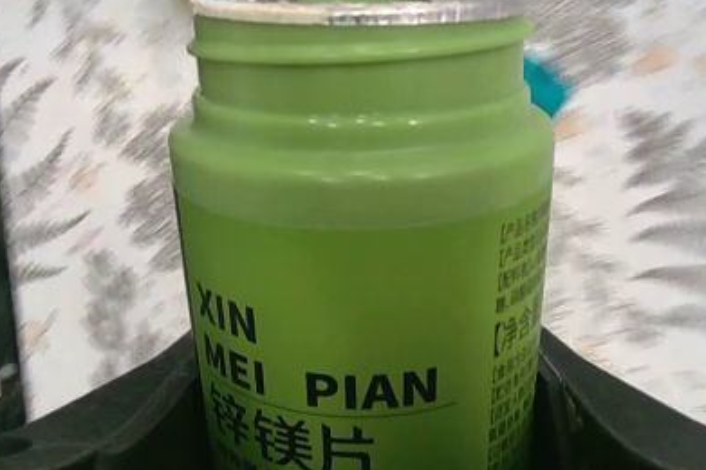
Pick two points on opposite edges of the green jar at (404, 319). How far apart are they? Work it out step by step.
Real size ≈ 4.4 cm
Endpoints: (192, 319), (538, 319)
Apparent size = 538 − 192 = 346 px
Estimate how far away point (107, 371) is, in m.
0.311
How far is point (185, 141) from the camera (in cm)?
8.0
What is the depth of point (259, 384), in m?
0.083
